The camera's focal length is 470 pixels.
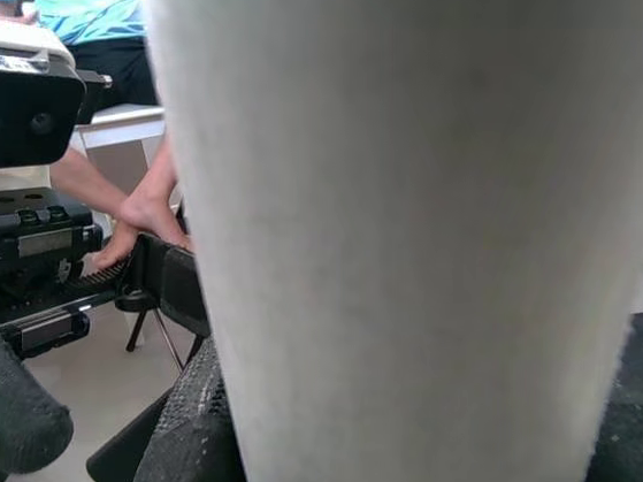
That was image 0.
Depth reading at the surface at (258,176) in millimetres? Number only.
47

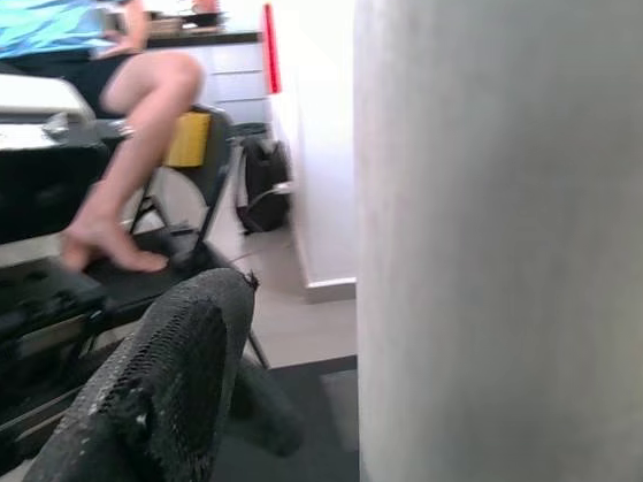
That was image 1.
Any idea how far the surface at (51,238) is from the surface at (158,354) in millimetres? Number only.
119

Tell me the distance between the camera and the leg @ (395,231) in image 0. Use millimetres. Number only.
47

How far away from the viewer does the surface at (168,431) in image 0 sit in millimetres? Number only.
62

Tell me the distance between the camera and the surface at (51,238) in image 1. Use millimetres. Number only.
160

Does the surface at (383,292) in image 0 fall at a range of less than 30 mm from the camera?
No.

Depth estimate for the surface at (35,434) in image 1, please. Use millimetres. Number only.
159

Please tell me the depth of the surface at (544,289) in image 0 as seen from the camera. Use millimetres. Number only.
49

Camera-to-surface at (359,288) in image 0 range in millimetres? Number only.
51

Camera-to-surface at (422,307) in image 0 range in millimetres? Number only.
51

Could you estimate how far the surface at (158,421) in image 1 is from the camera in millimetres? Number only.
61

